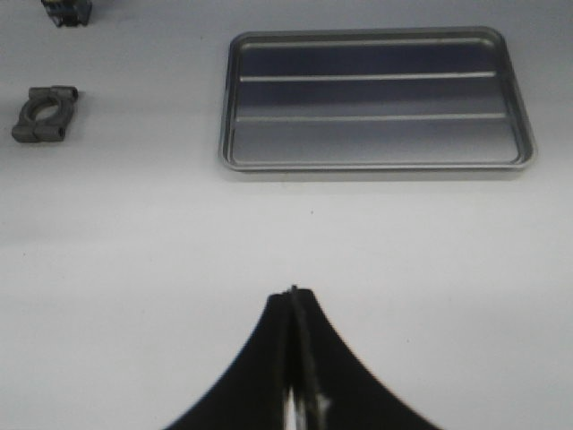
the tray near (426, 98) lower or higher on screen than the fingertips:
Higher.
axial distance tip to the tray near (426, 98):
27 centimetres.
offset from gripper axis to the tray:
Right by 11 centimetres, up by 2 centimetres.
